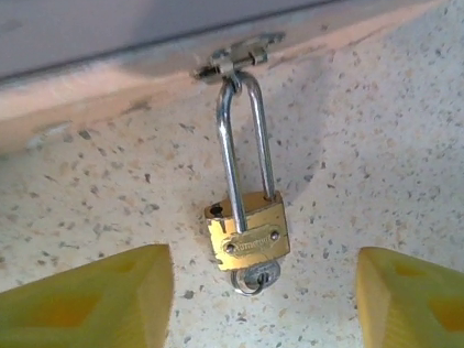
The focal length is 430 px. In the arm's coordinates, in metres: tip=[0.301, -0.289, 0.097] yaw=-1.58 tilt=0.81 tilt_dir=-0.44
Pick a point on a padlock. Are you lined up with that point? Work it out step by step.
Padlock: at (249, 229)
Going straight down, the gripper lands at: (178, 246)
Error right in the picture ≈ 0.022 m
Error up in the picture ≈ 0.007 m
Picture right, in the arm's axes = (cos(yaw), sin(yaw)) = (cos(-1.58), sin(-1.58)) = (-0.009, -1.000)
Picture up, in the arm's axes = (-sin(yaw), cos(yaw)) = (1.000, -0.009)
Move = error right · picture right + error up · picture up = 0.022 · (-0.009, -1.000) + 0.007 · (1.000, -0.009) = (0.007, -0.022) m
New position = tip + move = (0.301, -0.289) + (0.007, -0.022) = (0.308, -0.311) m
Distance to move = √(0.007² + (-0.022)²) = 0.023 m
Lined up (within 0.02 m)? 0.023 ≥ 0.02, so no
